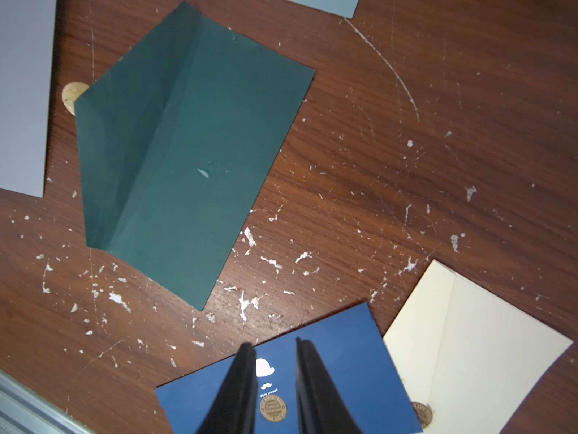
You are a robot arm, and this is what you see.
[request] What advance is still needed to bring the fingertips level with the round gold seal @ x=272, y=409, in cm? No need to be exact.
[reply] 6 cm
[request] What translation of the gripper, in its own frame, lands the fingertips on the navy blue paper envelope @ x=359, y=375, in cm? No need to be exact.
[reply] Right: 8 cm / down: 12 cm / forward: 7 cm
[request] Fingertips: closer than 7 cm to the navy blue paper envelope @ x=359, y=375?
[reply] Nope
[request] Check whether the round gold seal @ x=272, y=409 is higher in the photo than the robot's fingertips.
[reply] Nope
